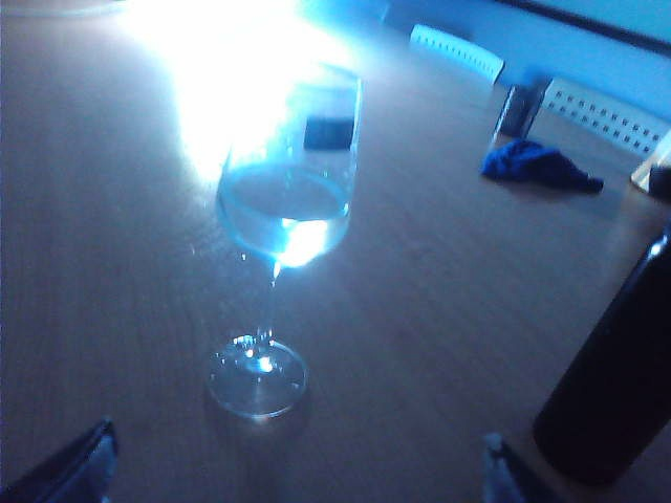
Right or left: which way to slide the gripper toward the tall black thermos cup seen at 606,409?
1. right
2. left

1

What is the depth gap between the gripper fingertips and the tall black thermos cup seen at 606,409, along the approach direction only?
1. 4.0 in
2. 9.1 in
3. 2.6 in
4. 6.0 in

4

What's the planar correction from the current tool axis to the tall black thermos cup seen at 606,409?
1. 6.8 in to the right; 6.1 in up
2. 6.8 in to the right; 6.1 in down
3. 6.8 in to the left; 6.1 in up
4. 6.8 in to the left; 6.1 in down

2

